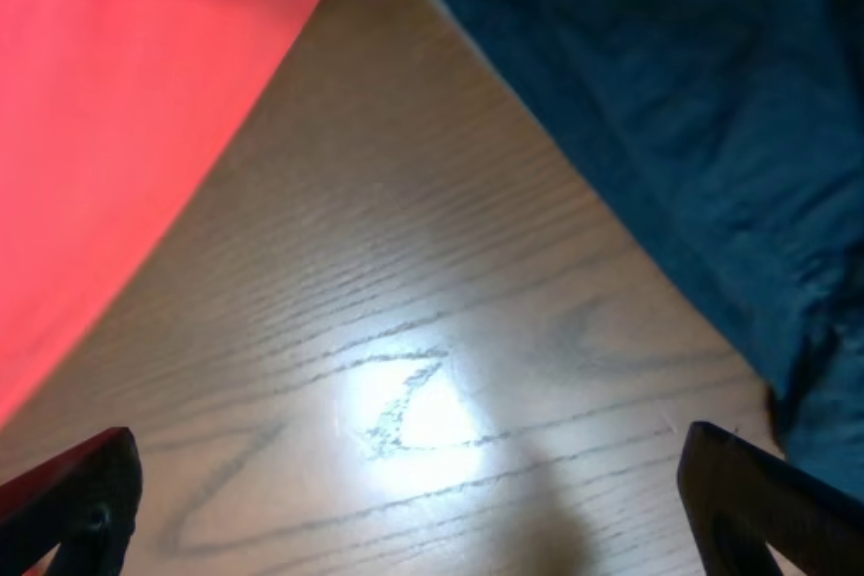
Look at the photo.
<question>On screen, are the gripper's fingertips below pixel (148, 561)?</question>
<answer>no</answer>
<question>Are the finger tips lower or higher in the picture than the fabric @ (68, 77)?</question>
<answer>lower</answer>
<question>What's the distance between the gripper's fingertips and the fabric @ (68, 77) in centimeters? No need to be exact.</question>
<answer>23</answer>
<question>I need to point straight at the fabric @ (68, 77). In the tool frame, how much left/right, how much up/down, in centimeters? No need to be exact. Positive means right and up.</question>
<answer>-14, 5</answer>
